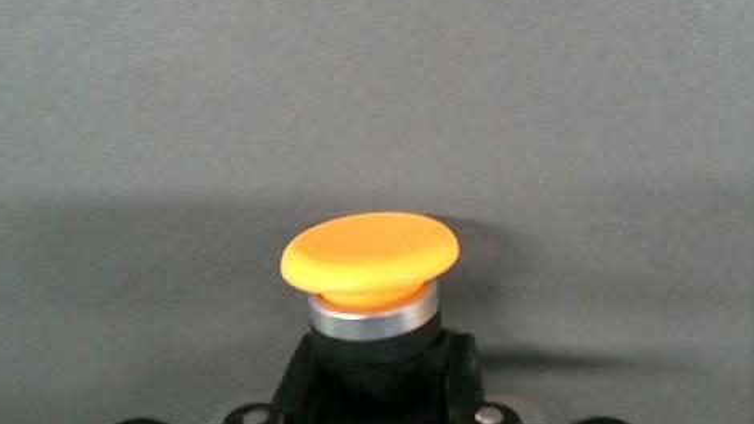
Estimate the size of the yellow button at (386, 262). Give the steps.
Real size ≈ 3.8 cm
Edge pixels: (281, 262), (453, 262)
Apparent size = 453 − 281 = 172 px
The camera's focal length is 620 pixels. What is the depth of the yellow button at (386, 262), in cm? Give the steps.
Depth = focal length × real size / apparent size = 620 × 3.8 / 172 = 13.7 cm
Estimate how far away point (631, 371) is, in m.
0.166
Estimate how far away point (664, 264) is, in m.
0.161
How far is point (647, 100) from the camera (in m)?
0.157
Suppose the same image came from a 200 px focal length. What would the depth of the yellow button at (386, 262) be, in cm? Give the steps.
Depth = focal length × real size / apparent size = 200 × 3.8 / 172 = 4.4 cm
